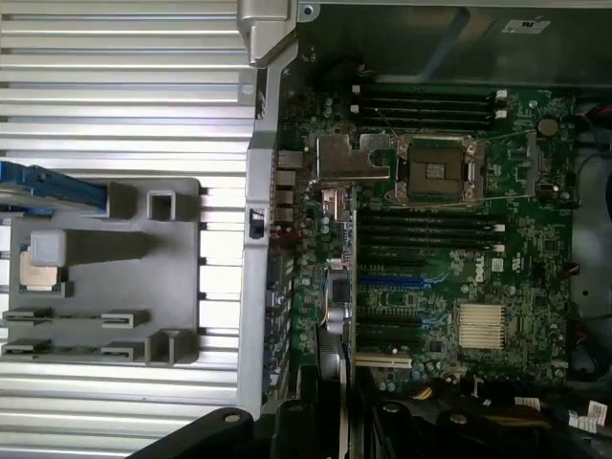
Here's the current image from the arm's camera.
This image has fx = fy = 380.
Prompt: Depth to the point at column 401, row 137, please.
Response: ~39.1cm.

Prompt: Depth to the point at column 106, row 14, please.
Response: ~43.5cm.

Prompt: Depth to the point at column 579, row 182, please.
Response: ~38.9cm.

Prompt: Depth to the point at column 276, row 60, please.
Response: ~26.6cm.

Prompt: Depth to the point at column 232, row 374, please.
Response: ~42.0cm.

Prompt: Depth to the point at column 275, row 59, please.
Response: ~26.6cm.

